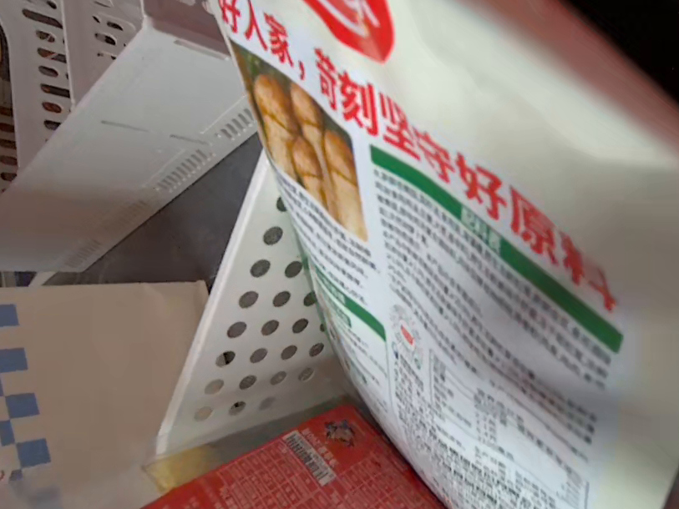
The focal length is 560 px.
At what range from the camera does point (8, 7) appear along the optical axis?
43.5 cm

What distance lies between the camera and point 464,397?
0.444 feet

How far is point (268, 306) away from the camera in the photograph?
268 millimetres

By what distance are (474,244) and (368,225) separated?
0.132ft

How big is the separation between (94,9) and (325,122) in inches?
11.78

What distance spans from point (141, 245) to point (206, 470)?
25.7 cm

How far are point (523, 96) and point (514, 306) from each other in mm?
41

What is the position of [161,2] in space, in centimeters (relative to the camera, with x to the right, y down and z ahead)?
(-7.6, -11.0, 30.0)

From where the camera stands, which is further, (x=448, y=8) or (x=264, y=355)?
(x=264, y=355)

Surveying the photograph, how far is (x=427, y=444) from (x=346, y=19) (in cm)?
13.1

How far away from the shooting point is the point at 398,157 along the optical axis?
104 mm

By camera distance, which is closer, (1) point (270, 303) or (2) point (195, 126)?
(1) point (270, 303)

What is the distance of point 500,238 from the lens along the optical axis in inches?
3.44

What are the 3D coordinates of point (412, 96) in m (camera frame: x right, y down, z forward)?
(0.012, -0.023, 0.089)

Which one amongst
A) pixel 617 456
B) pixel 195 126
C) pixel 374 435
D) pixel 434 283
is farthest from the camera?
pixel 195 126

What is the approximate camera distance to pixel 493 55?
6.6 cm

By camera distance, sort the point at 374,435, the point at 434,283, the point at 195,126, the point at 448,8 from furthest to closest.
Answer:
the point at 195,126
the point at 374,435
the point at 434,283
the point at 448,8

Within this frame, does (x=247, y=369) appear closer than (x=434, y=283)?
No

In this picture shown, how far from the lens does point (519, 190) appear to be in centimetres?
7.7

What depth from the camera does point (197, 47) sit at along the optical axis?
308 mm

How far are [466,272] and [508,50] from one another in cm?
4.8

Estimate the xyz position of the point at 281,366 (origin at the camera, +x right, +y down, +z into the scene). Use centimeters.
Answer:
(-2.5, 5.1, 29.4)

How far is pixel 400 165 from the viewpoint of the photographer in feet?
0.342
